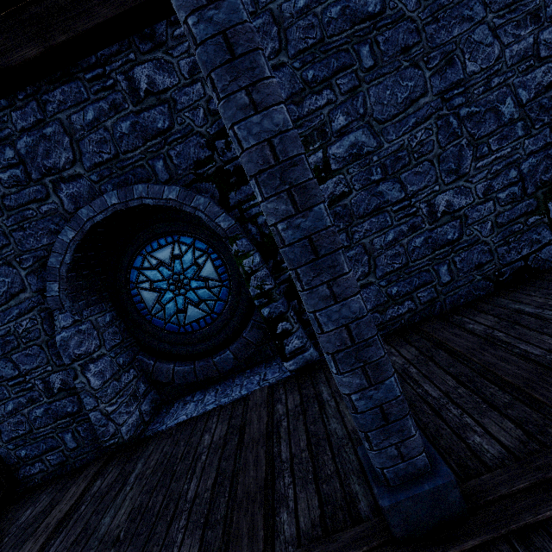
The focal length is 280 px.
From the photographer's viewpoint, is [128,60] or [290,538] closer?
[290,538]

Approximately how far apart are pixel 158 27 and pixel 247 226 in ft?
10.2

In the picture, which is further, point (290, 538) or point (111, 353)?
point (111, 353)

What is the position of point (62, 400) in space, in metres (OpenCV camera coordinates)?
(-3.67, 2.14, 4.75)

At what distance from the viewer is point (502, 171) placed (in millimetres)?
4355

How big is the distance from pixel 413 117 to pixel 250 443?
522 cm

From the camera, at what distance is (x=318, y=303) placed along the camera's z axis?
175 cm

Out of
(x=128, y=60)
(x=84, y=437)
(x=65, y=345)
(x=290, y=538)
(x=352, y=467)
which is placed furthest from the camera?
(x=84, y=437)

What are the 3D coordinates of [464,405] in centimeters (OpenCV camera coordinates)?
(188, 130, 275)

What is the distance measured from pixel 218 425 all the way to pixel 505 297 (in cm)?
486

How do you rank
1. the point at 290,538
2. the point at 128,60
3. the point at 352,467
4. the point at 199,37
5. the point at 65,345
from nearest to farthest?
the point at 199,37 < the point at 290,538 < the point at 352,467 < the point at 128,60 < the point at 65,345

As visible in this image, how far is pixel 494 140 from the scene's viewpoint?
4.29 meters

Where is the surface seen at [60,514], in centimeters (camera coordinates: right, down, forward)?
(-295, 327, 378)

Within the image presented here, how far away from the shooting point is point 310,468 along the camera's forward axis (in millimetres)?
2820

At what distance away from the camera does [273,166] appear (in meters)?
1.63

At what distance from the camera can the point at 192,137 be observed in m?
4.21

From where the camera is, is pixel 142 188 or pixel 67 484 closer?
pixel 142 188

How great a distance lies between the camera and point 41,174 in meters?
4.25

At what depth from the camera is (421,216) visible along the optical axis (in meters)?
4.43

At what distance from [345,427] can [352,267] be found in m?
2.35

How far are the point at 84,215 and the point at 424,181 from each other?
17.5ft

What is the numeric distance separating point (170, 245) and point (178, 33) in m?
3.37

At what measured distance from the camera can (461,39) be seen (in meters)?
4.09
